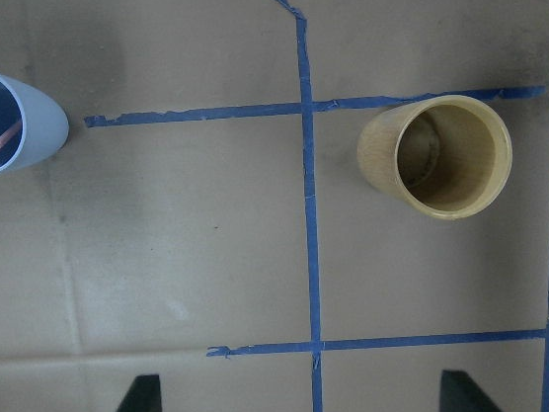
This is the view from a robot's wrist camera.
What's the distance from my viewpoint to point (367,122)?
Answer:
Close to 43.1 centimeters.
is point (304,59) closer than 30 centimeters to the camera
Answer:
No
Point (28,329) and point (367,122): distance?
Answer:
They're about 39.9 centimeters apart.
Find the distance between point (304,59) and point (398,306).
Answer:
That's roughly 25.7 centimeters.
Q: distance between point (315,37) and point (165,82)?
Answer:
They're about 14.4 centimeters apart.
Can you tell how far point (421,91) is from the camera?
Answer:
It's roughly 42.7 centimeters from the lens.
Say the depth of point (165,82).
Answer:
About 42.5 centimeters.
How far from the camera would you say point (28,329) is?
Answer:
46.2 centimeters.
